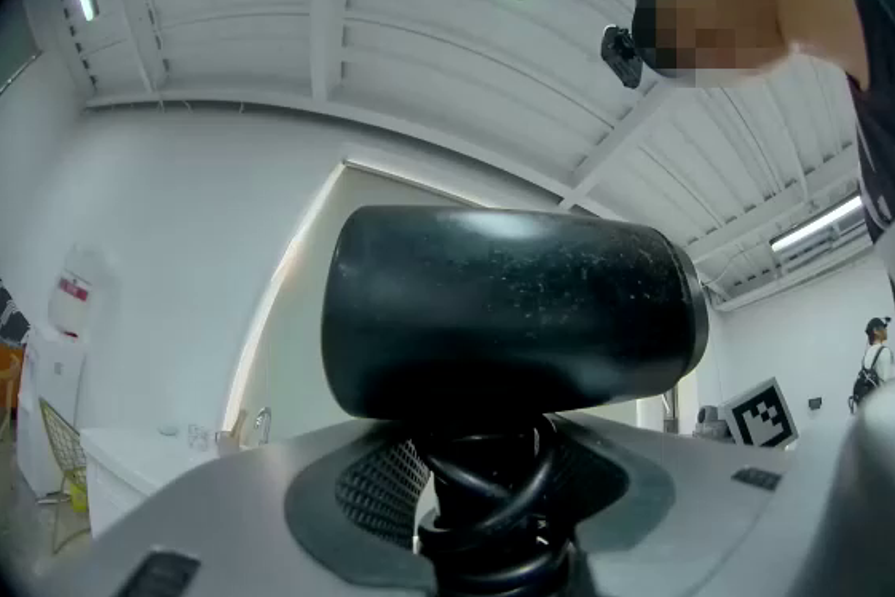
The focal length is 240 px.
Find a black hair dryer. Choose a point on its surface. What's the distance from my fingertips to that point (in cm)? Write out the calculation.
Where the fingertips would meet: at (498, 402), depth ≈ 11.0 cm
Black hair dryer: at (514, 307), depth ≈ 7.1 cm
Forward = object depth − fingertip depth = 7.1 − 11.0 = -3.9 cm
Right of the fingertips ≈ 0.2 cm
Down from the fingertips ≈ -4.9 cm
Distance = √(forward² + right² + down²) = √((-3.9)² + 0.2² + (-4.9)²) = 6.3 cm
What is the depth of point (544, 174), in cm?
174.6
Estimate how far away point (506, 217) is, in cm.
8.4
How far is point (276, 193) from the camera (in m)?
1.095
